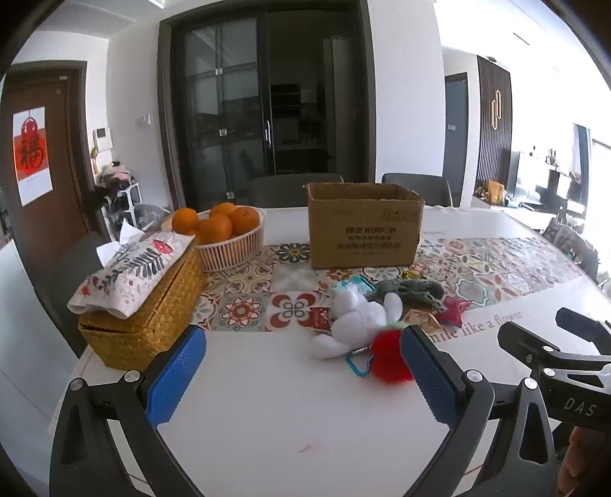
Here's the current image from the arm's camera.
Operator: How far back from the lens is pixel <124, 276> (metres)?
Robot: 0.242 metres or so.
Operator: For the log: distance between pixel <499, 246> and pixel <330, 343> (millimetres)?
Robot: Somewhere around 662 millimetres.
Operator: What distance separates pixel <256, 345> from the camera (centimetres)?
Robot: I'd say 33.2 centimetres.
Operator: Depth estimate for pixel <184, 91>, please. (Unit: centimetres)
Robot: Roughly 127.0 centimetres from the viewpoint.
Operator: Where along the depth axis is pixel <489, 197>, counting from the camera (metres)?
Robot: Depth: 2.122 metres.
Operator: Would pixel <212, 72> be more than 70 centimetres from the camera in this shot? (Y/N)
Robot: Y.
